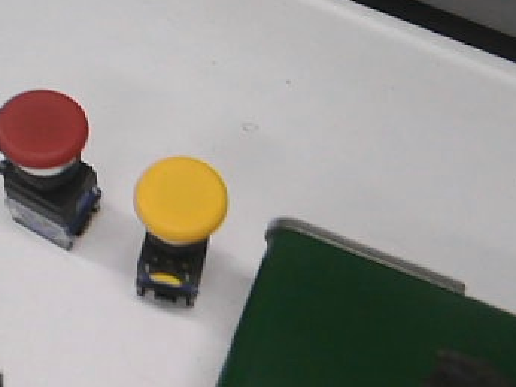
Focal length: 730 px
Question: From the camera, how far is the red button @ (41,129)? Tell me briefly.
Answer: About 30.3 cm.

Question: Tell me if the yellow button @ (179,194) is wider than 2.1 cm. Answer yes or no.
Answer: Yes

